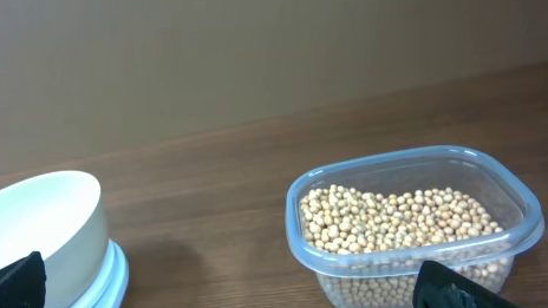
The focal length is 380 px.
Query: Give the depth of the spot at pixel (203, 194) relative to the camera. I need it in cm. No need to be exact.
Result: 47 cm
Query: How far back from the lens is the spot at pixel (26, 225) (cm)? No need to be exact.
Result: 37 cm
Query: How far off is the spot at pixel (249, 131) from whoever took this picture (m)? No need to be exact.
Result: 0.61 m
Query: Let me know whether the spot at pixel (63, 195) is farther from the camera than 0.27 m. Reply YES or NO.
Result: YES
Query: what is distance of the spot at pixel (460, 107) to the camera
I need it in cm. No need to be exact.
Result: 54 cm
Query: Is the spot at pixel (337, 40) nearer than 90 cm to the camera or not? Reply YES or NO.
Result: YES
